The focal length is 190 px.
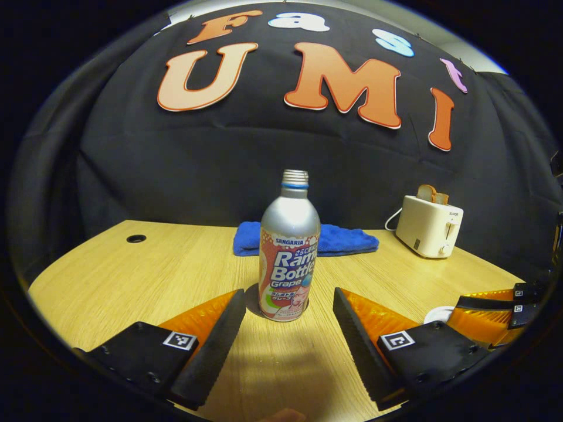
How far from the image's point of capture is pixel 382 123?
44.4 cm

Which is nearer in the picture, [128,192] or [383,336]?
[383,336]

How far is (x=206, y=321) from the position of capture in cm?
9.1

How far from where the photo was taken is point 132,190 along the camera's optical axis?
0.443 metres

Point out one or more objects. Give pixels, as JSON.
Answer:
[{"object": "water bottle", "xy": [289, 252]}]

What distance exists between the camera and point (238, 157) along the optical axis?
0.457m

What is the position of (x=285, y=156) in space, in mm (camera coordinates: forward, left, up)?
(467, -11, 161)

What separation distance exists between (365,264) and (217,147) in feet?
1.553

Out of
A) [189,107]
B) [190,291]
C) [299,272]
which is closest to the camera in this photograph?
[299,272]

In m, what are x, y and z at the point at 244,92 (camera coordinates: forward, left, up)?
(0.393, 0.098, 0.351)

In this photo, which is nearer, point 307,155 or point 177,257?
point 177,257

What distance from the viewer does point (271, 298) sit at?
184 mm

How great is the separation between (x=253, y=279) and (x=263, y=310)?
8.9 centimetres

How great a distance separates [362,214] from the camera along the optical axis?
0.562 m

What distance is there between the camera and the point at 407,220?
1.629 ft

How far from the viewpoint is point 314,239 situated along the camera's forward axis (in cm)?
17.0

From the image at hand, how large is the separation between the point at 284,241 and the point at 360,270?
24.4 cm

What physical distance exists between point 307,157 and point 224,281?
38.6cm
